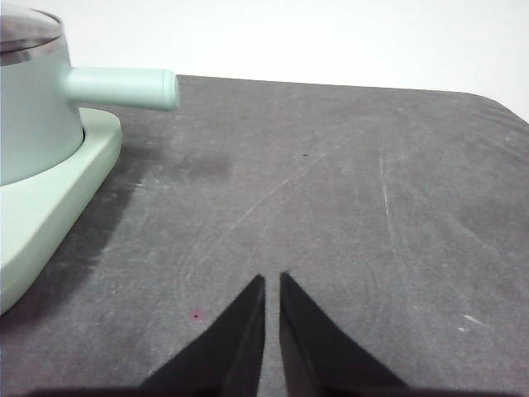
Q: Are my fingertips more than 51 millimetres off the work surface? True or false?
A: true
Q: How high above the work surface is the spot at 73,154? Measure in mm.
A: roughly 57 millimetres
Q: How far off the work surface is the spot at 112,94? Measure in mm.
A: roughly 108 millimetres
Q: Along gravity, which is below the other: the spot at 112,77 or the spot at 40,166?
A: the spot at 40,166
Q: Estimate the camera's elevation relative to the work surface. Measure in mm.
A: roughly 211 millimetres
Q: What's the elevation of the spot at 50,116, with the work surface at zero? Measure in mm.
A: roughly 94 millimetres
